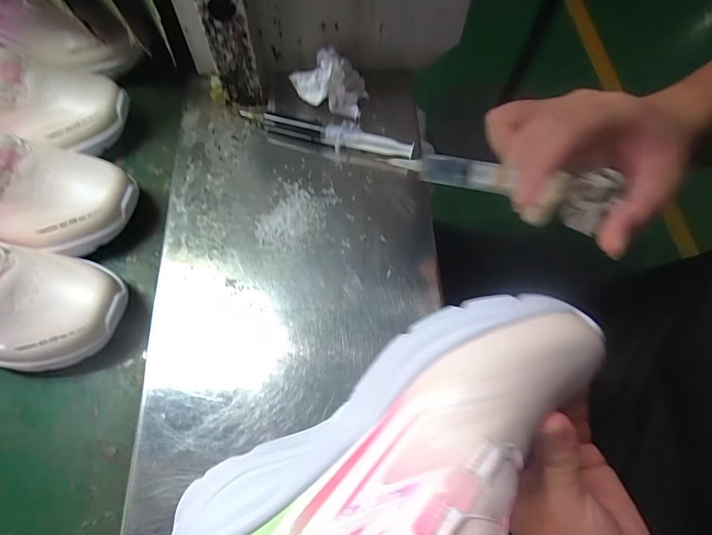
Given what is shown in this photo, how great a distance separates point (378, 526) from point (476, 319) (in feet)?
0.349

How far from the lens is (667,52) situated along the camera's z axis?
3.850 feet

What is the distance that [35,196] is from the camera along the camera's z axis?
33.2cm

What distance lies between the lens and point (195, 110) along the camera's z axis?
0.410m

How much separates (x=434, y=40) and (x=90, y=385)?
0.432 meters

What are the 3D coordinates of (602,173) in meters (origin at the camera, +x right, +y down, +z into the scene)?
(0.135, -0.051, 0.231)

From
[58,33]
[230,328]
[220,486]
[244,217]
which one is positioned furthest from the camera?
[58,33]

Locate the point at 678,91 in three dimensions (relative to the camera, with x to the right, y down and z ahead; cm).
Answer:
(21.0, -11.4, 27.9)

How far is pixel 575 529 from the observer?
20.3cm

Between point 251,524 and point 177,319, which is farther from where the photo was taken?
point 177,319

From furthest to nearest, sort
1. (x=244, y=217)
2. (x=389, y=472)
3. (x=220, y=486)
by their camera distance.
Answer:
(x=244, y=217), (x=220, y=486), (x=389, y=472)

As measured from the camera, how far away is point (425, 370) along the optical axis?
0.666ft

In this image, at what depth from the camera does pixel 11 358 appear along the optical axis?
12.06 inches

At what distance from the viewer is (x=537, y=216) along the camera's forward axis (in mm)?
231

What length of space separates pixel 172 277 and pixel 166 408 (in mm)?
108

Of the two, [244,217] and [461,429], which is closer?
[461,429]

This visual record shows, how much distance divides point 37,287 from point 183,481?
0.183 metres

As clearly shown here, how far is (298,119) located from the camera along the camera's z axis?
0.391 meters

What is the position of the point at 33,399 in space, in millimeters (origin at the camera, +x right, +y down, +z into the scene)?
(-260, 107, 316)

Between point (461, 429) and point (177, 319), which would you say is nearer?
point (461, 429)

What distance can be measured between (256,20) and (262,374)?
12.25 inches

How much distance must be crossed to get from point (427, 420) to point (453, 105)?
1.058 m

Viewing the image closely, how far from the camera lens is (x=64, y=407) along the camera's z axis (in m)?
0.316
